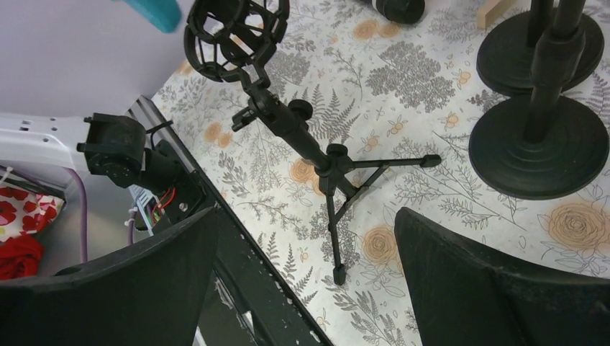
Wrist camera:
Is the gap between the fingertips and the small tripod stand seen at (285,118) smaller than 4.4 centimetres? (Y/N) N
